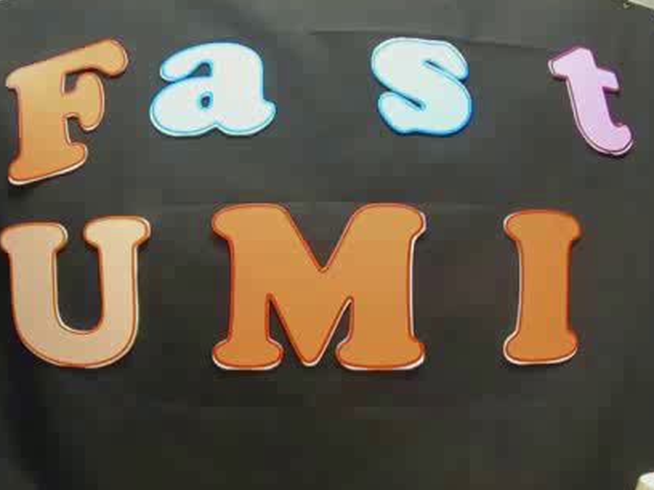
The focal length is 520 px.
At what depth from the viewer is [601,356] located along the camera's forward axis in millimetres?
883

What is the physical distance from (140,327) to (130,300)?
0.194ft

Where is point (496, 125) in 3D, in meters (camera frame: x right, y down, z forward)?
(0.335, -0.262, 0.934)

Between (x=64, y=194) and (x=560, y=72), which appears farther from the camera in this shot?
(x=560, y=72)

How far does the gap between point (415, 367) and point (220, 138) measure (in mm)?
574

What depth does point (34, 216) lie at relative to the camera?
2.857 feet

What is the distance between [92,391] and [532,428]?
840mm

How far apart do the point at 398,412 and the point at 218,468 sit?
344 millimetres

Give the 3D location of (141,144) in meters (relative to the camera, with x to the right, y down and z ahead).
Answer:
(-0.333, -0.220, 0.894)

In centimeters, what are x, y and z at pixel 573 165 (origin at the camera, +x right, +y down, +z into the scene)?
(49.9, -18.8, 93.5)

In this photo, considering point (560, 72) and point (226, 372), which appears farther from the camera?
point (560, 72)

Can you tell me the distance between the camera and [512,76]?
0.955 m

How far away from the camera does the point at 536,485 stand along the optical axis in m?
0.843

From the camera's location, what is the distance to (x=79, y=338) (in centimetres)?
85.6

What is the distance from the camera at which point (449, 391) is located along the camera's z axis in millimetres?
860

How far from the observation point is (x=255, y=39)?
0.936 m

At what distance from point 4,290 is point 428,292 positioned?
0.819 metres

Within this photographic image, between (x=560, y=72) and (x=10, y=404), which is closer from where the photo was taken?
(x=10, y=404)

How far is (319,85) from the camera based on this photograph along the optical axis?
925 mm

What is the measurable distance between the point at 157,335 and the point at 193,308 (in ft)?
0.283

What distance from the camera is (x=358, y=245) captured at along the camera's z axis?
0.879 meters
